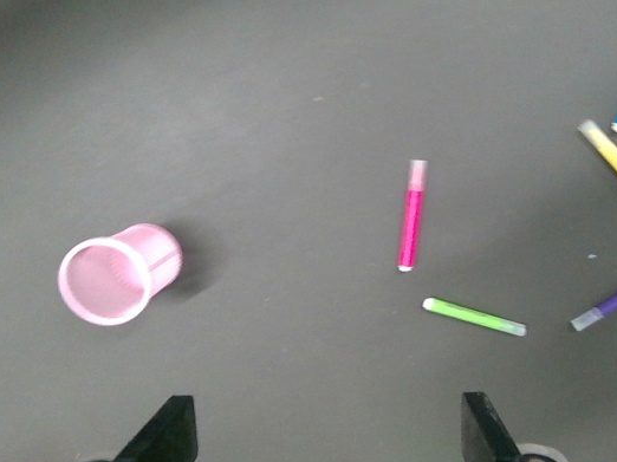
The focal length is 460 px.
Q1. How far in the gripper's pointing direction does the pink marker lie beyond the fingertips?
A1. around 0.385 m

Q2. need to line the fingers up with the pink marker, which way, left or right?
A2. right

Q3. What's the gripper-frame vertical offset between the gripper's line and the pink marker?
A3. 0.069 m up

